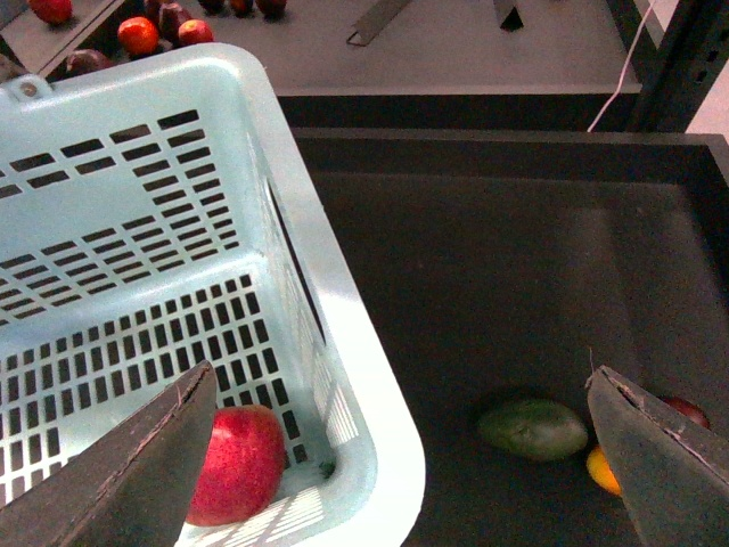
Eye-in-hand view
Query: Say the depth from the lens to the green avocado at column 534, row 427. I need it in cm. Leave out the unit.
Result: 42.6
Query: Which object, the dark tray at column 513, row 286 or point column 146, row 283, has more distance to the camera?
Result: dark tray at column 513, row 286
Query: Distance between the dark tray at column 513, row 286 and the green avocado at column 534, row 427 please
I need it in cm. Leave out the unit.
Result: 21.0
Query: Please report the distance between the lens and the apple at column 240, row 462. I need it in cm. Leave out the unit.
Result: 27.7
